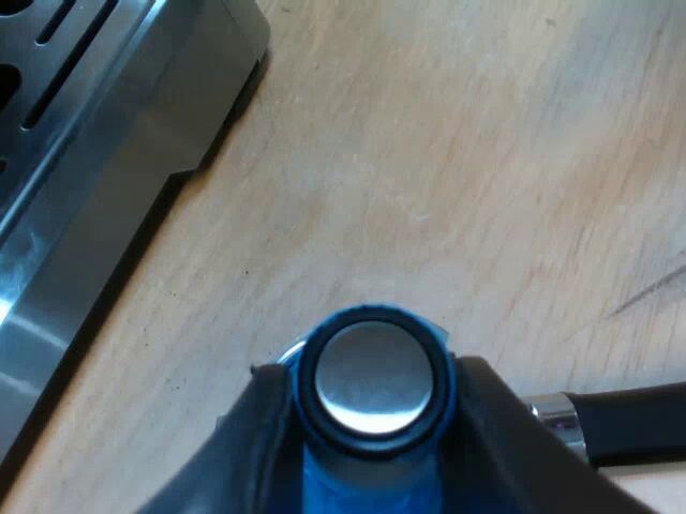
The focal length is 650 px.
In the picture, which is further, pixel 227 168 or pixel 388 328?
pixel 227 168

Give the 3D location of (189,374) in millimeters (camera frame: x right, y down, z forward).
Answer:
(-53, 33, 212)

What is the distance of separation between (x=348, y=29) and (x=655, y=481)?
7.71 inches

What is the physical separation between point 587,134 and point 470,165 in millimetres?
44

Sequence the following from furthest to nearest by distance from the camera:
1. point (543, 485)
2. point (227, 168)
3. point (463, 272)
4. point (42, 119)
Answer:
1. point (227, 168)
2. point (463, 272)
3. point (42, 119)
4. point (543, 485)

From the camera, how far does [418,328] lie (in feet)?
0.35

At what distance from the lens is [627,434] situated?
0.17 m

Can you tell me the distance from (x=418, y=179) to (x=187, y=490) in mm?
172

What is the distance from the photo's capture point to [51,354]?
0.21m

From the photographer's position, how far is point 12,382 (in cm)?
19.7

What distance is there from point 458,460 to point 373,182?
0.14 m

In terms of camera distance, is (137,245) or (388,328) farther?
(137,245)

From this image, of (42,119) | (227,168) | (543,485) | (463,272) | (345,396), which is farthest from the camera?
(227,168)

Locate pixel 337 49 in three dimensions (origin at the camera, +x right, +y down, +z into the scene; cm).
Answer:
(-0.6, -8.9, 25.9)

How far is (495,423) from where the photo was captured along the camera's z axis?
0.303 ft

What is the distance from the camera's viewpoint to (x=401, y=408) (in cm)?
10.0

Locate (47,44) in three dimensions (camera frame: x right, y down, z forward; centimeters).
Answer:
(-9.1, -6.9, 19.7)

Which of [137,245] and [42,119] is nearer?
[42,119]

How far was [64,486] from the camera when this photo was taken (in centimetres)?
20.1

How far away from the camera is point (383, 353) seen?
104mm

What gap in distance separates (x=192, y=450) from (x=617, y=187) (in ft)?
0.54

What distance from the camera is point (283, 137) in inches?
9.65
